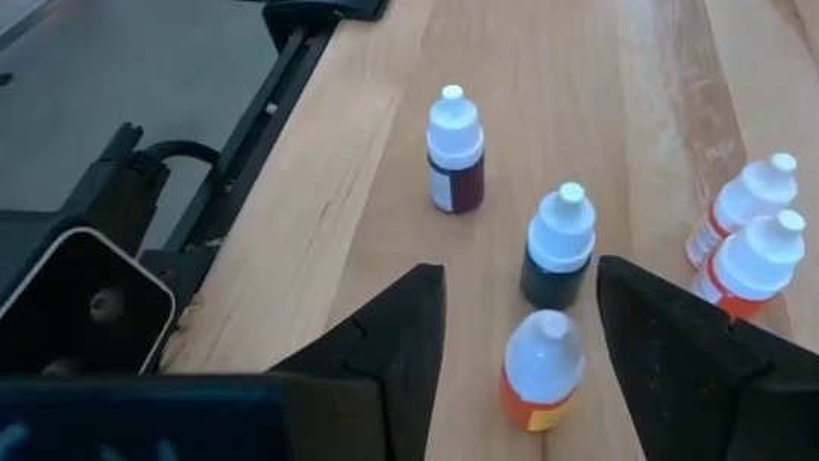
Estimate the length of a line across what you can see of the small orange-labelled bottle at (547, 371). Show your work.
Physical span ~ 1.7 cm
Endpoints: (504, 363), (582, 378)
Span in the image = sqrt((582 - 504)**2 + (378 - 363)**2) = 79 px
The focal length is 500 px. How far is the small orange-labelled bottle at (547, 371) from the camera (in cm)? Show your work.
Depth = focal length * physical span / span in the image = 500 * 1.7 / 79 = 10.8 cm
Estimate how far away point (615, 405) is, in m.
0.134
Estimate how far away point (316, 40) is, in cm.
23.9
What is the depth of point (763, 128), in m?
0.198
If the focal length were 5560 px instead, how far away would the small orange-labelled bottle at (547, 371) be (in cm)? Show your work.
Depth = focal length * physical span / span in the image = 5560 * 1.7 / 79 = 119.6 cm
